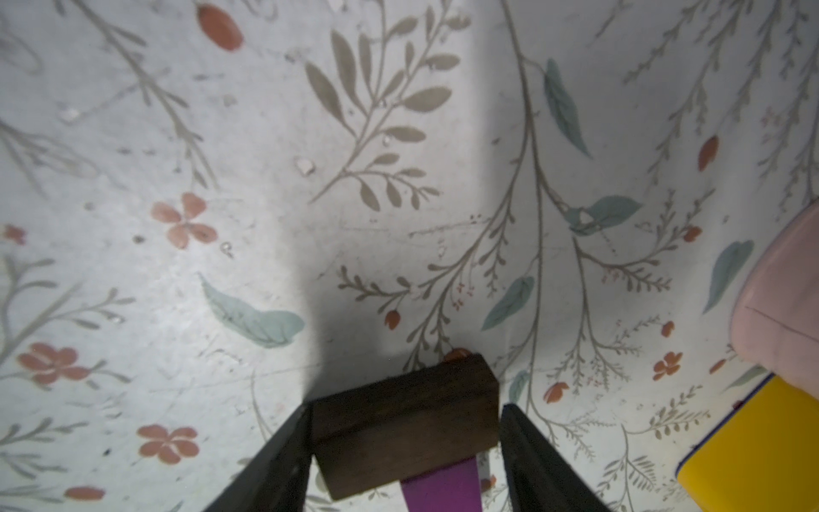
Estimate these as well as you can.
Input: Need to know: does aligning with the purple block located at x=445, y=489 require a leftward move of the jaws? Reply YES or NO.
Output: NO
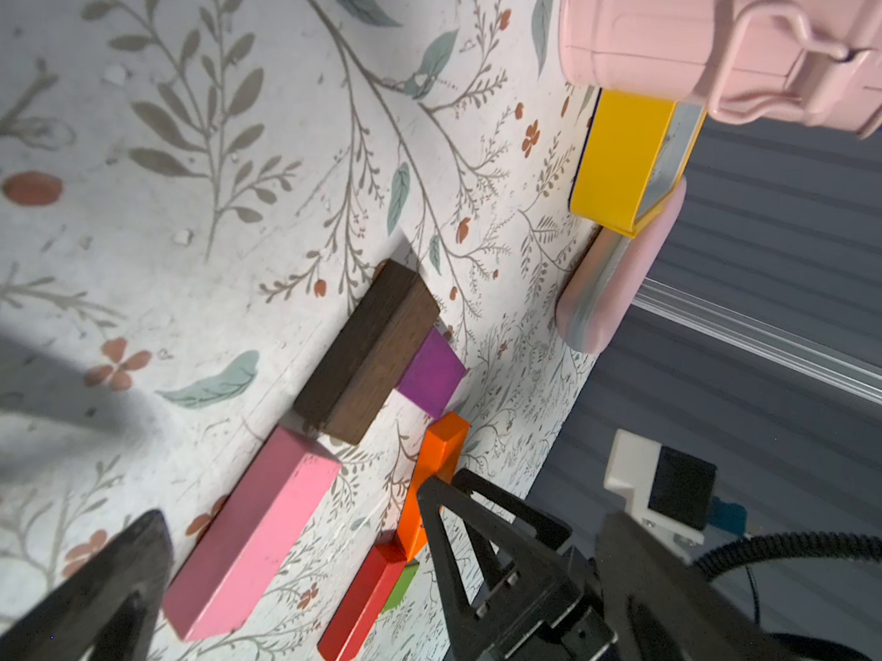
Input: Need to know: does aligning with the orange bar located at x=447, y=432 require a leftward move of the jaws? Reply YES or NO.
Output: NO
